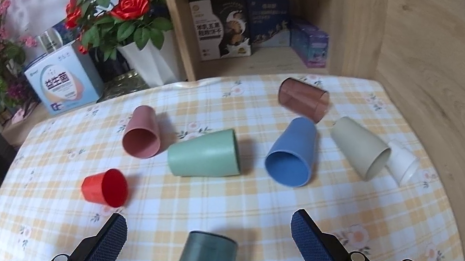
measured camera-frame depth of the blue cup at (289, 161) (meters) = 0.320
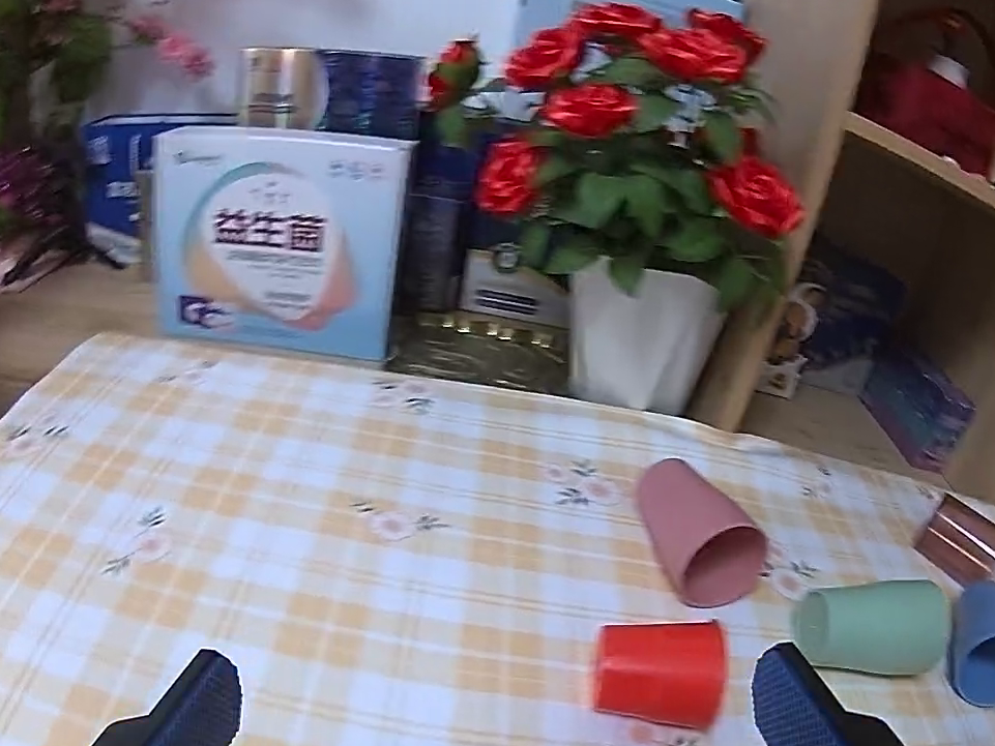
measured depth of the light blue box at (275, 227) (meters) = 0.591
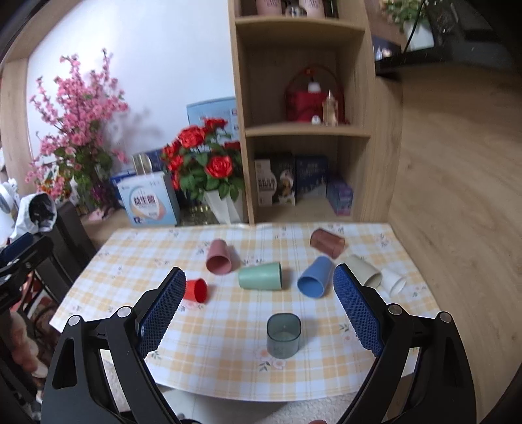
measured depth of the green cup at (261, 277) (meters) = 0.469
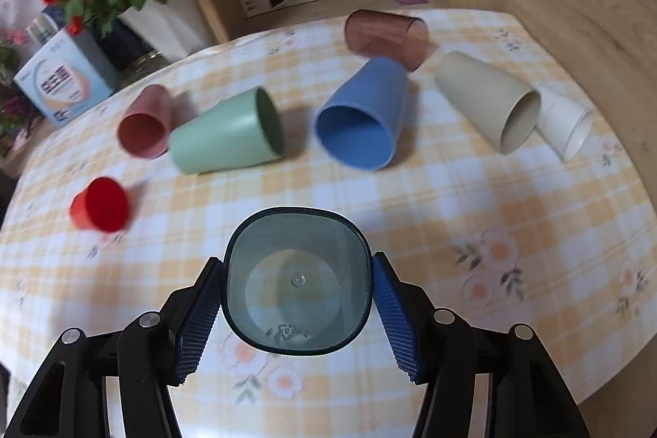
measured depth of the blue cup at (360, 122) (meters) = 0.263
